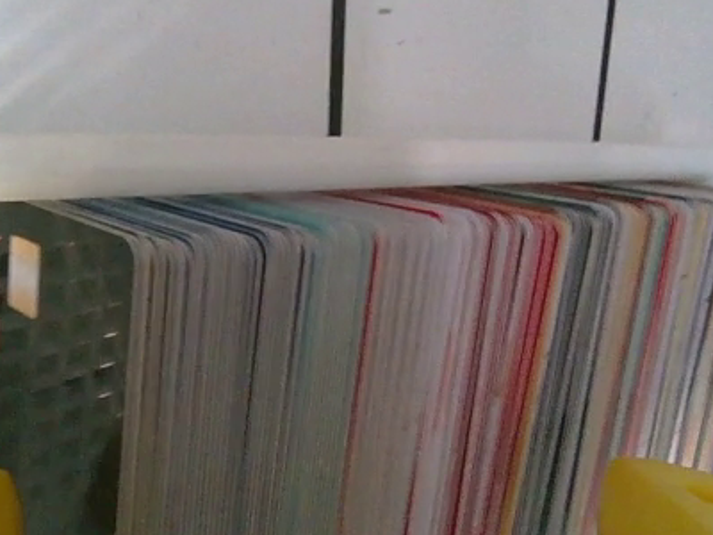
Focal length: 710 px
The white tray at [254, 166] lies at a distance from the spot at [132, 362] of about 4 centimetres.
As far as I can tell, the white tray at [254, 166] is 12 centimetres from the camera.
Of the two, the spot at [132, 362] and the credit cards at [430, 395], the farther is the credit cards at [430, 395].
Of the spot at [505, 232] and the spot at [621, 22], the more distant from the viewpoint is the spot at [621, 22].
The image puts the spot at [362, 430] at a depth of 11 centimetres.
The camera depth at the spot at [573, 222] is 13 centimetres.
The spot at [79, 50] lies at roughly 12 centimetres from the camera.
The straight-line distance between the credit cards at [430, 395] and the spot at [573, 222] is 4 centimetres.
